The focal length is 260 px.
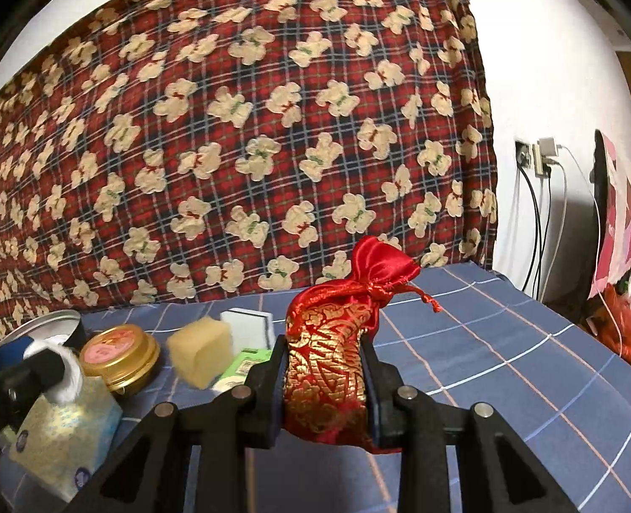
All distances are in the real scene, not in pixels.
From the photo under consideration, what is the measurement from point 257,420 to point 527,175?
30.28 inches

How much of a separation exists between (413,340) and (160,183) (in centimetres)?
44.8

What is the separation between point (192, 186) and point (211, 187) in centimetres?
3.3

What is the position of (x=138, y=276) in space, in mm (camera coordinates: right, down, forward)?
(-336, 31, 408)

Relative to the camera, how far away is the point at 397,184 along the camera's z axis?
444mm

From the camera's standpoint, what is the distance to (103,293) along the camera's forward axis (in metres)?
0.398

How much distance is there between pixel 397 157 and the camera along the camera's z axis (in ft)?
1.412

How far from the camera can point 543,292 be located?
559mm

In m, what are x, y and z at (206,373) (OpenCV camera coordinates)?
(-0.113, 0.118, 0.230)

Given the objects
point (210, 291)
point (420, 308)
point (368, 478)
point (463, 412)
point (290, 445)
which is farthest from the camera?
point (210, 291)

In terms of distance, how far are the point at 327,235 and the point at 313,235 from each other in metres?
0.025

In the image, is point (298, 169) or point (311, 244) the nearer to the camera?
point (298, 169)

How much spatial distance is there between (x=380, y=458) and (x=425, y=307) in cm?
25.4

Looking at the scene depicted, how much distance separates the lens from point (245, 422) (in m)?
0.064

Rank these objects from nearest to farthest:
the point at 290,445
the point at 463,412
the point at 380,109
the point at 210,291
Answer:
the point at 463,412 < the point at 290,445 < the point at 380,109 < the point at 210,291

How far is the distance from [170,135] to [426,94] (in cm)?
47.3

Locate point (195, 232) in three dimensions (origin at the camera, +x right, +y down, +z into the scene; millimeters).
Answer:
(-204, -43, 410)

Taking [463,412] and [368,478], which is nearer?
[463,412]

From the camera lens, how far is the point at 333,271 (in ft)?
1.583

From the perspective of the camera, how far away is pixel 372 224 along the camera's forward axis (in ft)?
1.517

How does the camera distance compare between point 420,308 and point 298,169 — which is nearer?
point 420,308

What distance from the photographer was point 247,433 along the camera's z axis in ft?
0.197

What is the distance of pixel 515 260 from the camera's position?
54.8cm
